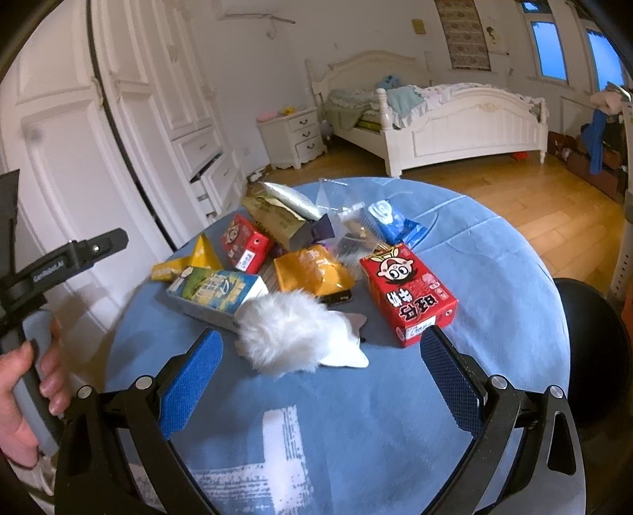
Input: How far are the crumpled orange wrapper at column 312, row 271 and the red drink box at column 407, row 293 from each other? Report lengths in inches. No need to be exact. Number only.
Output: 4
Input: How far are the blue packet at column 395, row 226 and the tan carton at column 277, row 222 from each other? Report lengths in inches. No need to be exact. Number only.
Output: 6
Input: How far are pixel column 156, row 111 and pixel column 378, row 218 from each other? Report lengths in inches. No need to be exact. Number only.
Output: 43
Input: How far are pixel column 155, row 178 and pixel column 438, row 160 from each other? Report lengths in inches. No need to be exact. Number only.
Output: 66
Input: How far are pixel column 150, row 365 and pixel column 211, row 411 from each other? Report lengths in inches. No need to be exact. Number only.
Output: 4
